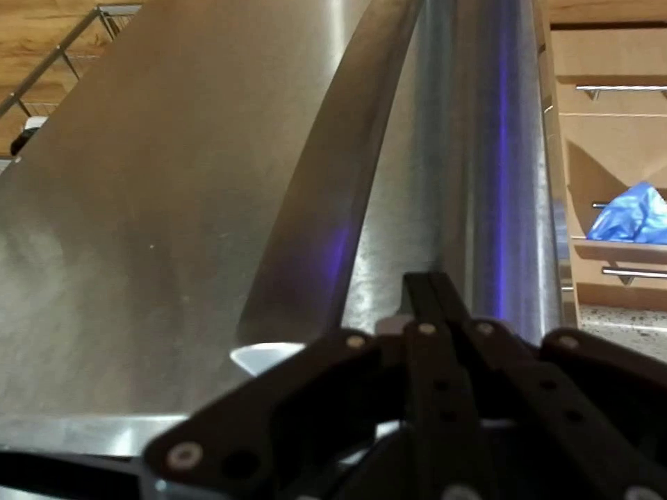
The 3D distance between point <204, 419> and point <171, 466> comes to 12mm.
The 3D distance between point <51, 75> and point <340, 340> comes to 1434mm.
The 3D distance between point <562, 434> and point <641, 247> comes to 777mm.
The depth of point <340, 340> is 120mm.
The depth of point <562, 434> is 84mm.
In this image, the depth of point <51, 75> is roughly 1279mm.
